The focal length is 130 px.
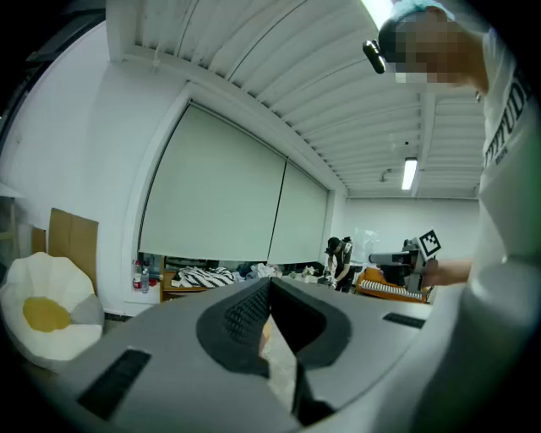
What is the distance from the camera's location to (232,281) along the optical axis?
1137 mm

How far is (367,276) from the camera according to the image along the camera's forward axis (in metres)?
2.75

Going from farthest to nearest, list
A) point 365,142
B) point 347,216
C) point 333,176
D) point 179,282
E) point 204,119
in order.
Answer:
point 347,216
point 333,176
point 365,142
point 204,119
point 179,282

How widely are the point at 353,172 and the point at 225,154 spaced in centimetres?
296.9

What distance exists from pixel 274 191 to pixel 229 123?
1.22 metres

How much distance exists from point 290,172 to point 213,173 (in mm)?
1422

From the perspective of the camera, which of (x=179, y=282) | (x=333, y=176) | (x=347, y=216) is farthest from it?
(x=347, y=216)

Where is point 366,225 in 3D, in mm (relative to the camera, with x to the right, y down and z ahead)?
(2975, 273, 3424)

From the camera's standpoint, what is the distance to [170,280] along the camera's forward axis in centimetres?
87.0

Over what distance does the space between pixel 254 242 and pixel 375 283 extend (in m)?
3.19

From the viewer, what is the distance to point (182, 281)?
3.005 ft

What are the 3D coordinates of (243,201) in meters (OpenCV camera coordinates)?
(-0.376, -0.205, 1.725)

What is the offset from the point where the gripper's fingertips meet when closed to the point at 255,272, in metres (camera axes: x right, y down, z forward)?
(-0.238, 0.823, 1.782)

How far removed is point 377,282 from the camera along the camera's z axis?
245.3 centimetres

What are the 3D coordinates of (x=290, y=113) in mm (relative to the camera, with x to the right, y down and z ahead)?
(295, -1528, 1586)

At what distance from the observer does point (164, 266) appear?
152.7cm

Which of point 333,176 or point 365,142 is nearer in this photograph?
point 365,142

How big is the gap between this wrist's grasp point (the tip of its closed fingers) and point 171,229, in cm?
151.0

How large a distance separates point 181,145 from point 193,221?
890 millimetres

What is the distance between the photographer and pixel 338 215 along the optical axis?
3.44m

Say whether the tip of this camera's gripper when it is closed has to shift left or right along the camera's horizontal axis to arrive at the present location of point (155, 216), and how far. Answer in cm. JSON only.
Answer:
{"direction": "left", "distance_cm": 119.1}

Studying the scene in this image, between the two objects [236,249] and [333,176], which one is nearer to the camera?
[236,249]

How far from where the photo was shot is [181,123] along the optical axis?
111.9cm

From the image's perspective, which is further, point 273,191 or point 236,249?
point 273,191

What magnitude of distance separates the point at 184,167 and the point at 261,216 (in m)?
1.23

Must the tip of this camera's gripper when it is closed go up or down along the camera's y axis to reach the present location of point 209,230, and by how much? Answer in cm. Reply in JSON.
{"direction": "down", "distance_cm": 11.3}

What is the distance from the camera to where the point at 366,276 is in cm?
276.9
